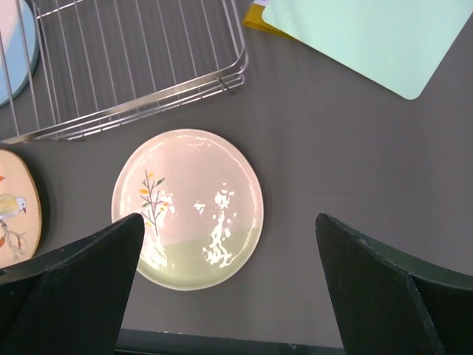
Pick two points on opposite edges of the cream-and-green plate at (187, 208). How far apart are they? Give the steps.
Actual size ≈ 21.1 cm
Edge pixels: (153, 137), (226, 279)
Size in the image = √((226 - 153)² + (279 - 137)²) = 160 px
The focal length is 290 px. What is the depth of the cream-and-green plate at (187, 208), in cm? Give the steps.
Distance from the camera = focal length × actual size / size in the image = 290 × 21.1 / 160 = 38.2 cm
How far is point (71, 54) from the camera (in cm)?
43.9
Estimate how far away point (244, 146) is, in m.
0.380
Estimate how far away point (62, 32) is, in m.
0.444
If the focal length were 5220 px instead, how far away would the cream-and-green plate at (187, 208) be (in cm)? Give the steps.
Distance from the camera = focal length × actual size / size in the image = 5220 × 21.1 / 160 = 688.4 cm
